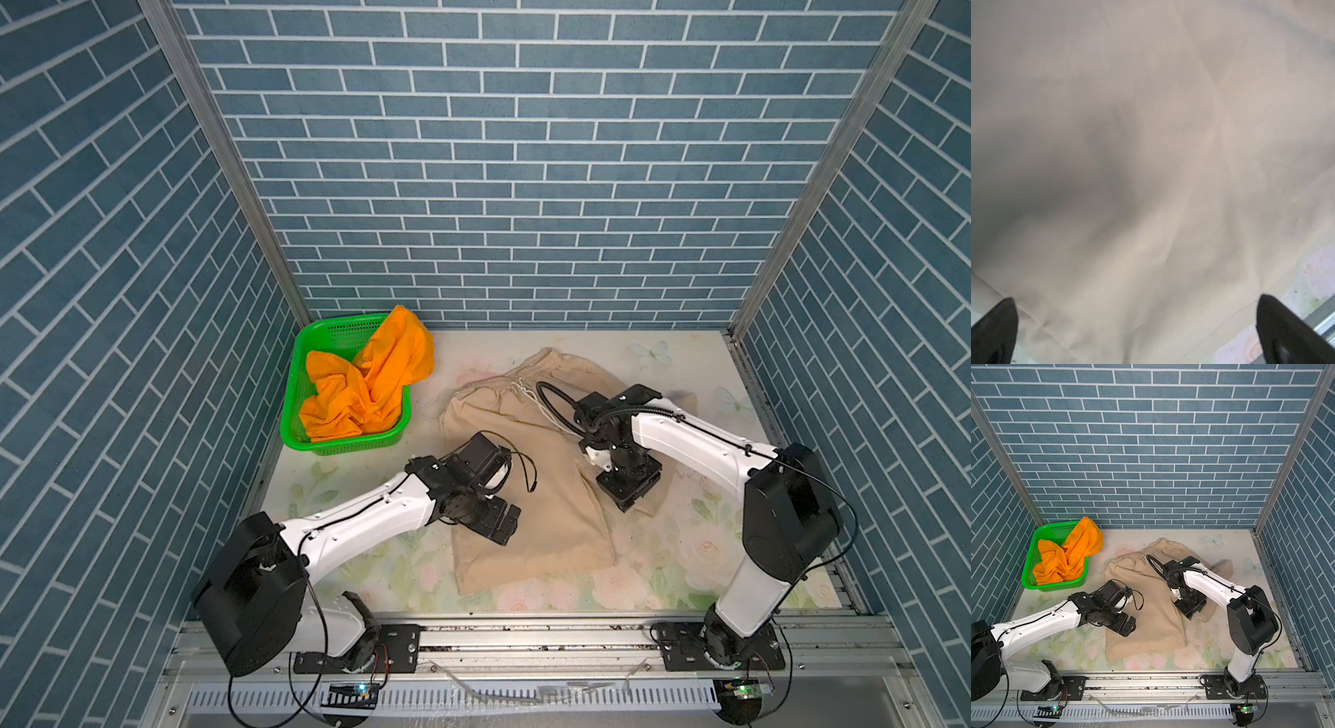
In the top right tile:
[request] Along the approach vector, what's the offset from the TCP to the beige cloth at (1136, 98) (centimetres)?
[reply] About 8.0 cm
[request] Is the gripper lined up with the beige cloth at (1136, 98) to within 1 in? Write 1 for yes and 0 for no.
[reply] 0
